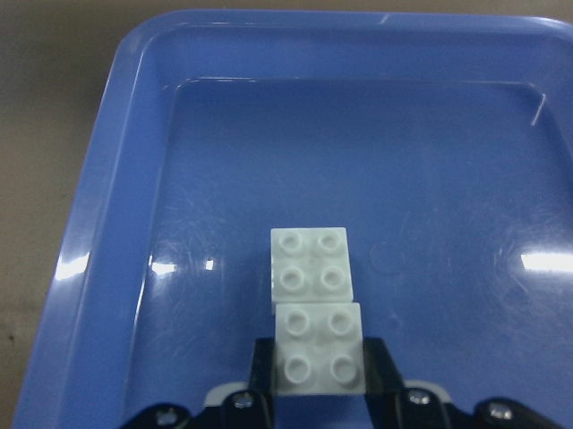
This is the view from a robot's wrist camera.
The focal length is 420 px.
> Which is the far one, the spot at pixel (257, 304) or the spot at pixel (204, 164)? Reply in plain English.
Of the two, the spot at pixel (257, 304) and the spot at pixel (204, 164), the farther is the spot at pixel (204, 164).
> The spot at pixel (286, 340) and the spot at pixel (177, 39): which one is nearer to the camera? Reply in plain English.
Depth-wise, of the spot at pixel (286, 340) and the spot at pixel (177, 39), the nearer is the spot at pixel (286, 340).
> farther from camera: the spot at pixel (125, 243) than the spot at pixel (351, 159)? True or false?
false
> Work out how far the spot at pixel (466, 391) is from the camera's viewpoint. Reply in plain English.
The range from the camera to the spot at pixel (466, 391) is 0.165 meters.
